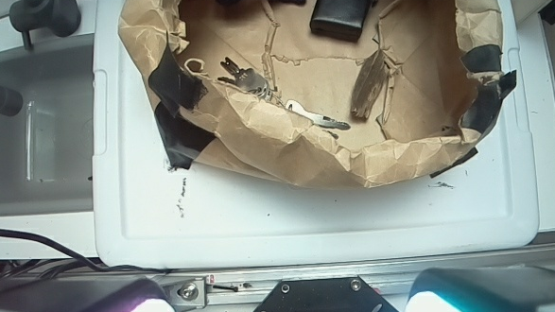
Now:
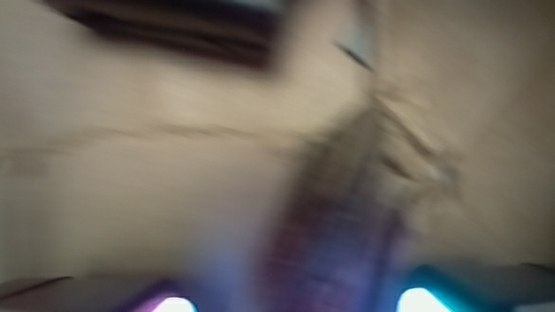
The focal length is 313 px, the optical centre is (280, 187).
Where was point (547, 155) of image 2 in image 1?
[429, 63]
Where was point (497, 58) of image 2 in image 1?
[412, 38]
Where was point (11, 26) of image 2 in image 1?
[289, 28]
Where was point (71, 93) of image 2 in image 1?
[305, 45]
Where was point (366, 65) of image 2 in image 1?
[376, 40]
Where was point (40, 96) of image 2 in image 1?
[297, 45]
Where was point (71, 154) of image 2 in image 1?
[304, 58]
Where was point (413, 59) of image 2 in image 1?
[388, 39]
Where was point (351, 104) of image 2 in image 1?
[372, 49]
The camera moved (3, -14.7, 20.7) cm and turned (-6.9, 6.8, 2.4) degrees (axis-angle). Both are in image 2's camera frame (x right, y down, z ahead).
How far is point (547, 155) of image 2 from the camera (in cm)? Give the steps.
In image 1: (429, 63)
Lens distortion: too large to triangulate
Depth ≈ 7.7 cm
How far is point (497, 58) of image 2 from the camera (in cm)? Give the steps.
In image 1: (412, 38)
Lens distortion: too large to triangulate
Depth ≈ 7.4 cm
